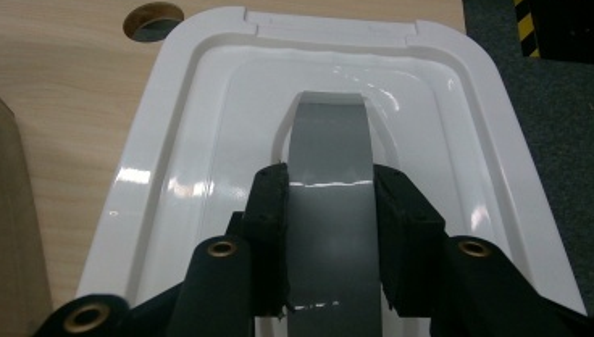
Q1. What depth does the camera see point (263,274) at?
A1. 7.3 cm

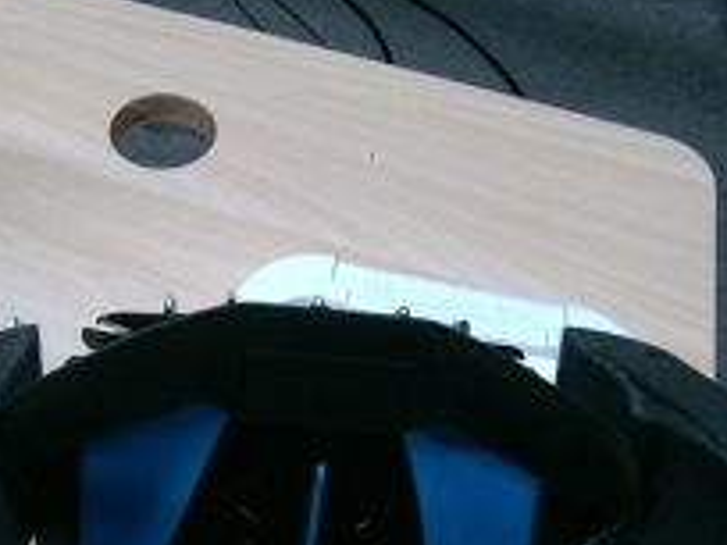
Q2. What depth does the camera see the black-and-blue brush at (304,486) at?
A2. 8.0 cm

